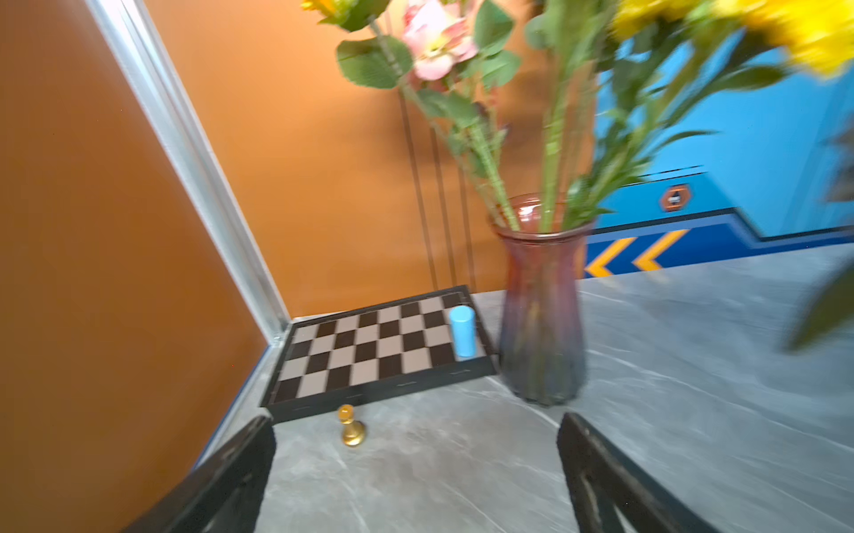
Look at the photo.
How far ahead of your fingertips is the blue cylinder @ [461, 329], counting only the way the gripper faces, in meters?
Still 0.235 m.
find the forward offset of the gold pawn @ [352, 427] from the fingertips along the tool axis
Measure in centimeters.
17.3 cm forward.
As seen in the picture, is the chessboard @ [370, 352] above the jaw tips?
Yes.
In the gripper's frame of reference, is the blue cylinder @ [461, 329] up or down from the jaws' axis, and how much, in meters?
You'd move 0.152 m down.
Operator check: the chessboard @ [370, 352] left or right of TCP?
I'd say left.
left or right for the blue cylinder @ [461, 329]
That's right.
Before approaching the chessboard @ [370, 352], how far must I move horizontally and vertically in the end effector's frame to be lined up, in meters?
It's 0.070 m to the left and 0.219 m down.
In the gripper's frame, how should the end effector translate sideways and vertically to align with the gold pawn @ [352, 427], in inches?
In gripper coordinates, pointing the fingers straight at the gold pawn @ [352, 427] calls for a shift of 3.1 in to the left and 9.5 in down.
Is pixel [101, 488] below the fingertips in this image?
Yes.
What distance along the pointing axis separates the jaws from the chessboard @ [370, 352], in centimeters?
27.0 cm.
